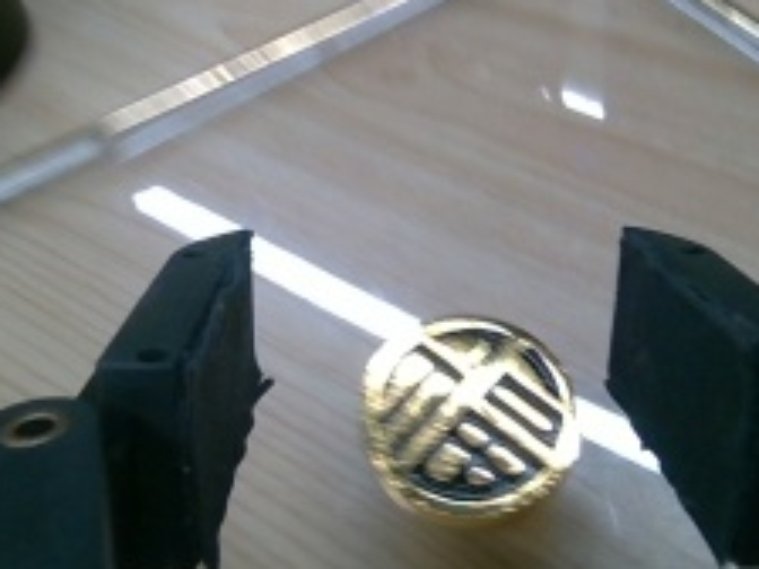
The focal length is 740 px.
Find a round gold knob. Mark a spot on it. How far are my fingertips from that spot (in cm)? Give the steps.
Where the fingertips would meet: at (429, 273), depth ~ 11.2 cm
Round gold knob: at (476, 441), depth ~ 10.9 cm
Ahead = object depth - fingertip depth = 10.9 - 11.2 = -0.3 cm
Right of the fingertips ~ 0.7 cm
Down from the fingertips ~ 2.5 cm
Total distance = sqrt(ahead**2 + right**2 + down**2) = sqrt((-0.3)**2 + 0.7**2 + 2.5**2) = 2.6 cm
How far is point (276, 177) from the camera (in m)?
0.184
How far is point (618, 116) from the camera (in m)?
0.183
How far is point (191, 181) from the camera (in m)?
0.187
